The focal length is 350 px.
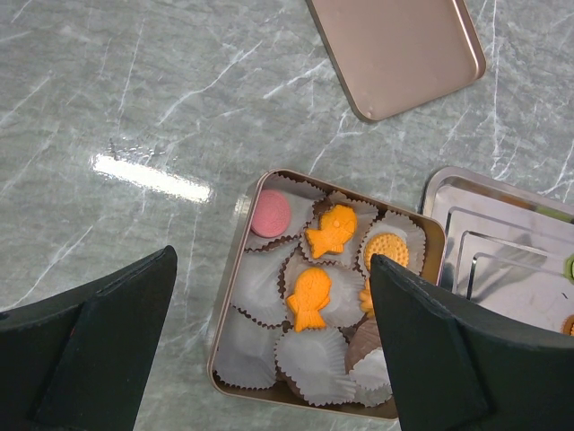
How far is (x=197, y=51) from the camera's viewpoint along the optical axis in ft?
1.073

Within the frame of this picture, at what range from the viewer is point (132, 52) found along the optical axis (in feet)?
1.021

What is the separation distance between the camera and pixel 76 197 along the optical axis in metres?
0.294

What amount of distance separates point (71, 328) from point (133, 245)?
241 millimetres

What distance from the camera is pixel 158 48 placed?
317 mm

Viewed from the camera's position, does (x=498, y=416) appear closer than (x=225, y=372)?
Yes

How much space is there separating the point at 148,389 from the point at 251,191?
196 mm

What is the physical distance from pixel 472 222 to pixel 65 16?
17.84 inches

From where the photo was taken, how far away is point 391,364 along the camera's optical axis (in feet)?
0.385

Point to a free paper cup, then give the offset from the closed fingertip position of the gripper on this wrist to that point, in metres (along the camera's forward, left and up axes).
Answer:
(315, 360), offset (0.177, -0.033, -0.115)

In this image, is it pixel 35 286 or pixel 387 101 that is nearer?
pixel 35 286

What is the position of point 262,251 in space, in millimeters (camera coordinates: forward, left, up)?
(324, 21, -31)

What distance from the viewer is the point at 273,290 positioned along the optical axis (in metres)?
0.324

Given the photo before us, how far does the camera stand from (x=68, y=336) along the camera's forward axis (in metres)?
0.077

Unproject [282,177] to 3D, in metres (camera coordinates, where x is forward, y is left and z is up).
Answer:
(0.305, 0.002, 0.035)

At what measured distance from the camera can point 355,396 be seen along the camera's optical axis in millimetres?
324

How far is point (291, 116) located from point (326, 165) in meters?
0.060

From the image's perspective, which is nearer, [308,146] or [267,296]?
[267,296]
